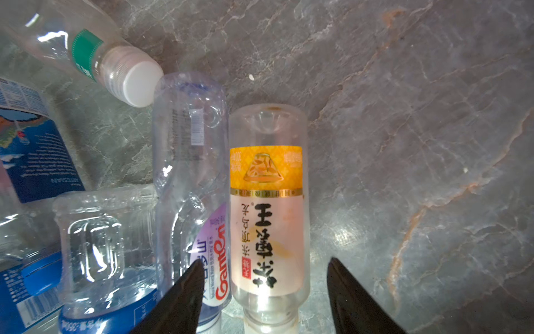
Prompt: What is the Euclidean distance between the yellow label @ column 264, row 167 and the bottle @ column 65, row 31? Round it.
Response: Just about 17 cm.

Prompt: What is the distance between the camera and the yellow label @ column 264, row 167? Round it.
Response: Depth: 11 cm.

Prompt: Quick question, how long is the yellow label @ column 264, row 167? Round it.
Response: Around 5 cm, longest side.

